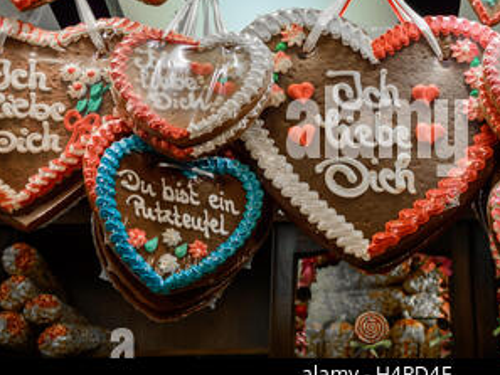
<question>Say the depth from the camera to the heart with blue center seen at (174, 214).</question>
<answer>1005 millimetres or so.</answer>
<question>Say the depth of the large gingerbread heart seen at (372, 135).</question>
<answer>1039 millimetres or so.</answer>
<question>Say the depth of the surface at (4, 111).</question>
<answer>1035 millimetres or so.</answer>
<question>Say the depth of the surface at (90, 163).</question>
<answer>986 millimetres or so.</answer>
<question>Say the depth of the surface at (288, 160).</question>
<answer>1029 millimetres or so.</answer>
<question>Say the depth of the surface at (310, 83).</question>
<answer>1059 millimetres or so.</answer>
